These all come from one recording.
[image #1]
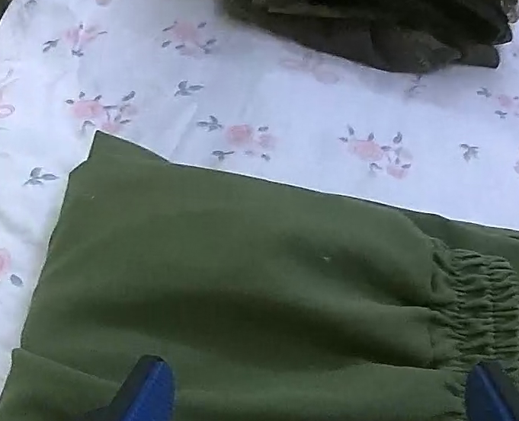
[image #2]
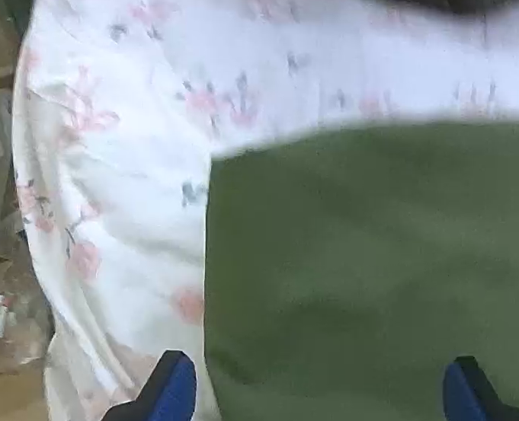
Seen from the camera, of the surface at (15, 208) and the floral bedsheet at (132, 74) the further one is the surface at (15, 208).
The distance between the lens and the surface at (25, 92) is 30.7 cm.
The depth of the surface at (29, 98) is 29.7 cm.
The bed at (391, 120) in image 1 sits 34.3 cm from the camera.
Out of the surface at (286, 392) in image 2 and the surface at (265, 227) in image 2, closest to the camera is the surface at (286, 392) in image 2.
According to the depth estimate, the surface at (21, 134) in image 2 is 30.6 cm from the camera.
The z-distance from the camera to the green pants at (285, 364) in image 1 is 17.8 cm.
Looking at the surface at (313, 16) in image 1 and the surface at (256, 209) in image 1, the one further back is the surface at (313, 16) in image 1.
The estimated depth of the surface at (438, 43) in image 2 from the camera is 34.8 cm.
